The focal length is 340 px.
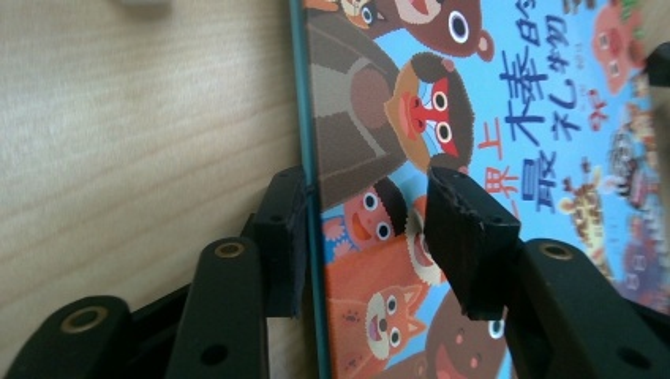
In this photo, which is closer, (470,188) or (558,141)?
(470,188)

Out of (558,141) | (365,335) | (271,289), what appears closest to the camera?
(271,289)

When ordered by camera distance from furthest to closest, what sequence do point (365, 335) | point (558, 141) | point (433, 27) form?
point (558, 141) → point (433, 27) → point (365, 335)

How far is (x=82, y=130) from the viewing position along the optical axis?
3.27 inches

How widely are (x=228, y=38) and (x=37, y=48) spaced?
4.6 centimetres

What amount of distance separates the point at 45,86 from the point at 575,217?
225mm

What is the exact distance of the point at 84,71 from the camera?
0.275ft

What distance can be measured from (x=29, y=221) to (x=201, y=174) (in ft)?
0.13

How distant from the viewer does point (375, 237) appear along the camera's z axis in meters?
0.10

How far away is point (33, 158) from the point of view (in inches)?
3.07

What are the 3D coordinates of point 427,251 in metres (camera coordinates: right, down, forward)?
(0.032, 0.021, 0.117)

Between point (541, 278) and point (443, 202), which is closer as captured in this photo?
point (541, 278)

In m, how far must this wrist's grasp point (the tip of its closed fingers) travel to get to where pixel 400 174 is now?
0.01

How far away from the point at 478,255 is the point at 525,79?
12.9 cm

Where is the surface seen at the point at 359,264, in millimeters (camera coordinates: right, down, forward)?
(7, 22, 99)

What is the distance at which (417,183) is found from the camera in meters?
0.12

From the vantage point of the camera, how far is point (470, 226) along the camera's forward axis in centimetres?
7.9

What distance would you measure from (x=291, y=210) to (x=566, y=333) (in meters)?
0.05

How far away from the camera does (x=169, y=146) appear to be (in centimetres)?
9.3

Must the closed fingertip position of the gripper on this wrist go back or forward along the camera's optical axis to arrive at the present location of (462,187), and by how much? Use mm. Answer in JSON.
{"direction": "back", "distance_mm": 20}

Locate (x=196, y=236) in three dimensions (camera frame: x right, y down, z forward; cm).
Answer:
(-3.9, 1.3, 9.6)

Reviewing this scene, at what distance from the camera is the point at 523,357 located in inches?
2.65

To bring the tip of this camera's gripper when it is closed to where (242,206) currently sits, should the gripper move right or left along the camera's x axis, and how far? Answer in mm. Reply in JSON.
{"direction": "left", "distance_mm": 38}

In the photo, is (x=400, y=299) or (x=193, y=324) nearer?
(x=193, y=324)

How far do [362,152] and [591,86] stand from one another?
0.18 meters

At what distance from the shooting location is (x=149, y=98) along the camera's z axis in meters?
0.09

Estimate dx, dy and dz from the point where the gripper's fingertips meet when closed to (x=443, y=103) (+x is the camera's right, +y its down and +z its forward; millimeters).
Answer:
(31, -35, 19)
